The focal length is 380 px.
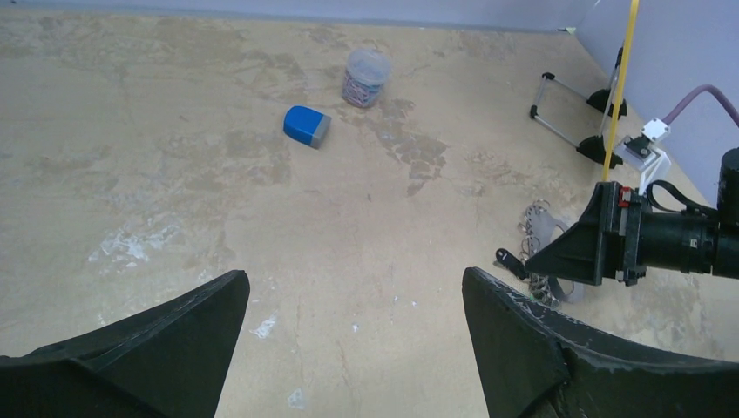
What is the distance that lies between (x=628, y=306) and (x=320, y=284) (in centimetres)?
40.8

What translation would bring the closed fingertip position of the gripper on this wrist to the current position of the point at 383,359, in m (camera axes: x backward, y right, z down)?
(-0.220, 0.016, 0.119)

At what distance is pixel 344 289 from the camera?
0.392 m

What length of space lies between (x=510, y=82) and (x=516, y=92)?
0.026 m

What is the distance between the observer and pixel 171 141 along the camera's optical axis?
41.9cm

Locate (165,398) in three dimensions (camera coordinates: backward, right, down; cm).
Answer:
(-8.7, -4.9, 4.3)

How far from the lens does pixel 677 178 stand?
679mm

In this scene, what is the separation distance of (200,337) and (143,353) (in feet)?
0.087

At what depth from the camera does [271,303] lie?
36.3 cm

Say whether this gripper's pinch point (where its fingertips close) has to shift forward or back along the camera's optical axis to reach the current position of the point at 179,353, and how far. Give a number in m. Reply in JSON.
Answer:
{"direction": "back", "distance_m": 0.055}

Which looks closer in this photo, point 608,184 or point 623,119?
point 608,184

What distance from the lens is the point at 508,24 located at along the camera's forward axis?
782 millimetres

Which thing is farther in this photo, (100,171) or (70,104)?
(70,104)

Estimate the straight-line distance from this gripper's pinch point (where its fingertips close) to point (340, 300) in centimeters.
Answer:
24.6

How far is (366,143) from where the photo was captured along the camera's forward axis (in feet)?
1.638

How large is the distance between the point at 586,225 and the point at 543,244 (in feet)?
0.445

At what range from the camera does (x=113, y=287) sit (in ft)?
1.084

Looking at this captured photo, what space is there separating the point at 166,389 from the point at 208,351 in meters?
0.022

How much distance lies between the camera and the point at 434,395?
365 mm

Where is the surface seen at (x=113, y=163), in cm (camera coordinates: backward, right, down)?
(-38.7, -27.3, -5.2)

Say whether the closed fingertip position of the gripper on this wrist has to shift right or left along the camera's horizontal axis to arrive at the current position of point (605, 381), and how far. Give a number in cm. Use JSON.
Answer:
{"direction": "right", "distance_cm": 4.5}

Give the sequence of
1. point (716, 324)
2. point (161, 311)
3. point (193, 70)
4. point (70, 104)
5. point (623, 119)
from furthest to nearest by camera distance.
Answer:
point (623, 119)
point (716, 324)
point (193, 70)
point (70, 104)
point (161, 311)

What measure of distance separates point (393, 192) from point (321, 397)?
24.7cm

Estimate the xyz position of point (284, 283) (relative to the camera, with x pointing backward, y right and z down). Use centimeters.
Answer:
(-37.6, -9.1, 7.1)

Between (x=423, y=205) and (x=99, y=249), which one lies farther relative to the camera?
(x=423, y=205)

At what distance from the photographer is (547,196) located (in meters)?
0.550

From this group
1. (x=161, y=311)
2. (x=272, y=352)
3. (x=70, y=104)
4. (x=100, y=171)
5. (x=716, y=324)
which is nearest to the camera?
(x=161, y=311)
